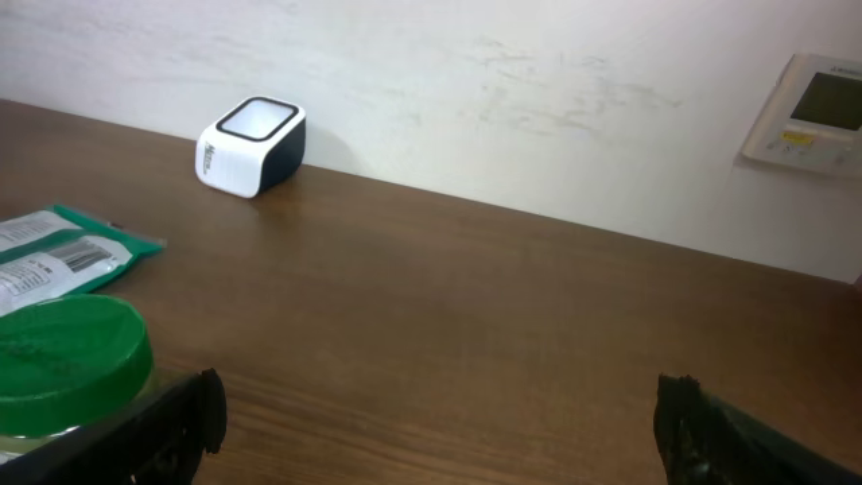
Input: hmm, the green lid... left of my hand or right?
Output: left
Input: Give me the range from the camera to the green lid. [cm] No need to be exact.
Output: ~19 cm
